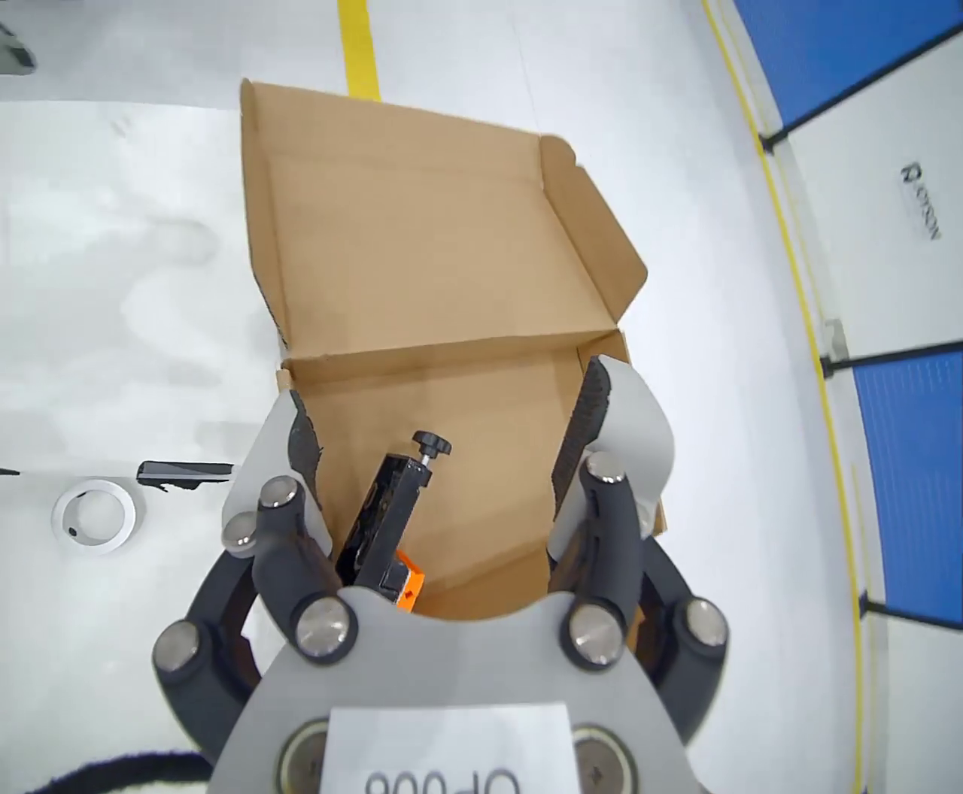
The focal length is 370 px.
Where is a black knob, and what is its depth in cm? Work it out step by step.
Pixel: (432, 445)
Opposite edges: (412, 438), (450, 453)
Size in the image = √((450 − 412)² + (453 − 438)²) = 41 px
Actual size ≈ 3.3 cm
Distance from the camera = focal length × actual size / size in the image = 370 × 3.3 / 41 = 29.8 cm
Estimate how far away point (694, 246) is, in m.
1.560
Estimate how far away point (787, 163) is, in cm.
200.0
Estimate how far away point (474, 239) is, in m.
0.351
